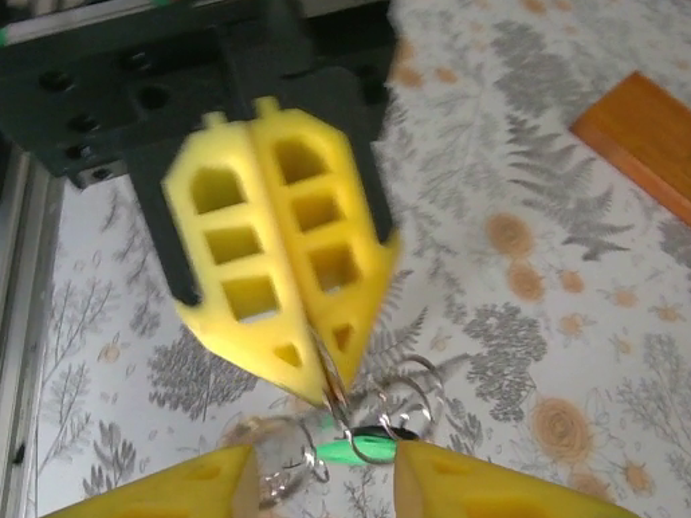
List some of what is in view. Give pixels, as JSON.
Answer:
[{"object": "green-headed key", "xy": [356, 450]}, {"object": "keyring", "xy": [404, 381]}]

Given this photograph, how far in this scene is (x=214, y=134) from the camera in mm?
105

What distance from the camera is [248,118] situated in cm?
10.6

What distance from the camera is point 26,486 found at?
0.251m

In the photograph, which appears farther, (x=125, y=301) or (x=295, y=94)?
(x=125, y=301)

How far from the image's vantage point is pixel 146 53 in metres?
0.106

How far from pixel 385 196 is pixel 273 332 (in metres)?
0.037

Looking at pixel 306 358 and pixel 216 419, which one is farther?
pixel 216 419

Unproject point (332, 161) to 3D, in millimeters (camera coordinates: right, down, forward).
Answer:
(-3, -21, 112)

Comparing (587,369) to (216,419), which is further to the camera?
(587,369)

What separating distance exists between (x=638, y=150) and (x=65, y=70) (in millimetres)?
487

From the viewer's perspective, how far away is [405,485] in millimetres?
84

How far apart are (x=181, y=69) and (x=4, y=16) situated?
269mm

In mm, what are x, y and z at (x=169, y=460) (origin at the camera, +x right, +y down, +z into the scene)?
(-94, 108, 272)

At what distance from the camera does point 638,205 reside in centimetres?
46.0

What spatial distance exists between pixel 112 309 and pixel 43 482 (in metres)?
0.099

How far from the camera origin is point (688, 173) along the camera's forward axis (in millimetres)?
471

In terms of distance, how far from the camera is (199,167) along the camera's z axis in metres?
0.104
